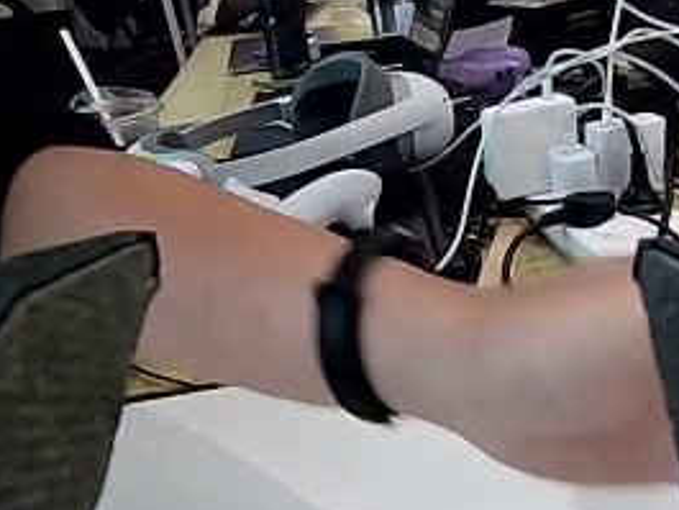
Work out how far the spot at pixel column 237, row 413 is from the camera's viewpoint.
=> 47.3 centimeters
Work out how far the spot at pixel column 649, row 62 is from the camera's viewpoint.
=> 67.0 centimeters
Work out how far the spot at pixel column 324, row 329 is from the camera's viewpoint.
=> 26.2 centimeters
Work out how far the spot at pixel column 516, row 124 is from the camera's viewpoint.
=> 62.2 centimeters
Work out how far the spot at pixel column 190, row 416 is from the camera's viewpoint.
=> 47.7 centimeters
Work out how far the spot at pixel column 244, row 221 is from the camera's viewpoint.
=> 30.0 centimeters
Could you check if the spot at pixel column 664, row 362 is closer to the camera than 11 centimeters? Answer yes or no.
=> Yes
